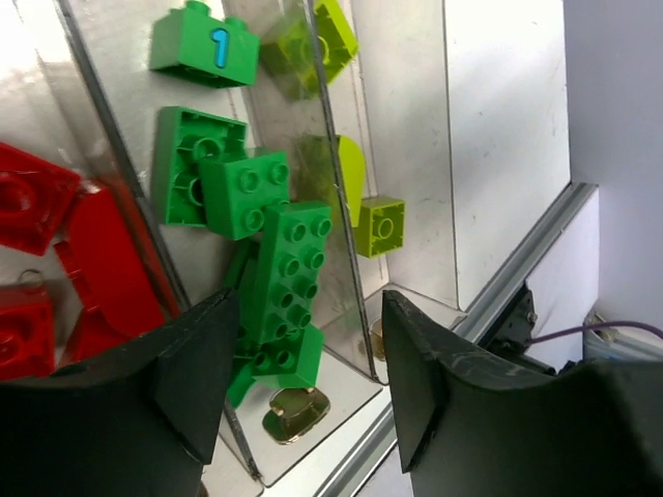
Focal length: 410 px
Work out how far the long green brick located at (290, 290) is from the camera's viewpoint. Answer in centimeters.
approx. 18.0 cm
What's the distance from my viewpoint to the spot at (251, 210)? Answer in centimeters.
approx. 16.3 cm
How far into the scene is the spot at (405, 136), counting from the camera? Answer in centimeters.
approx. 23.7 cm
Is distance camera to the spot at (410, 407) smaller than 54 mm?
nope
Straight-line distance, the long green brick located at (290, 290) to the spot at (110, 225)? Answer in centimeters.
approx. 7.6 cm
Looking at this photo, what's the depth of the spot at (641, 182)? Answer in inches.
approx. 19.2 in
